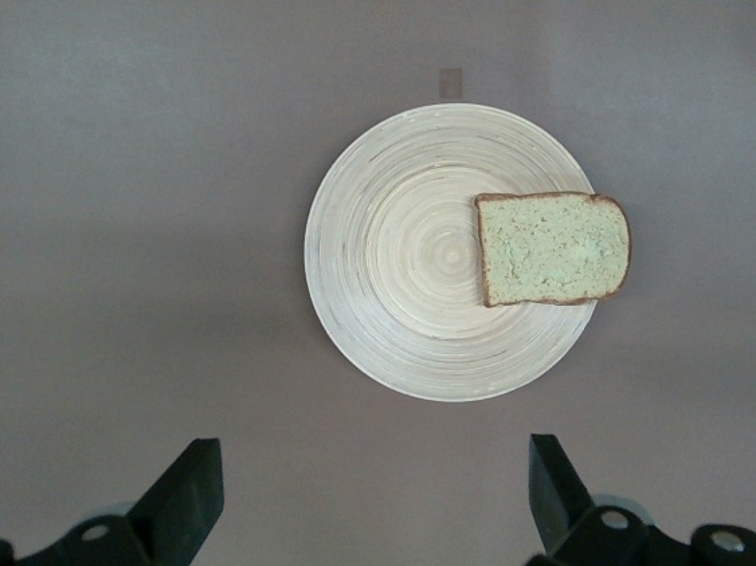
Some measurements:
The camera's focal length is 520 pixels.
gripper left of the bread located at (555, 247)? Write 1 for yes and 0 for no.
1
Which direction, right or left, gets the plate located at (394, 254) over to the bread?
right
Hey, if I want the gripper to keep clear of the bread, should it head down or up in the picture?
down
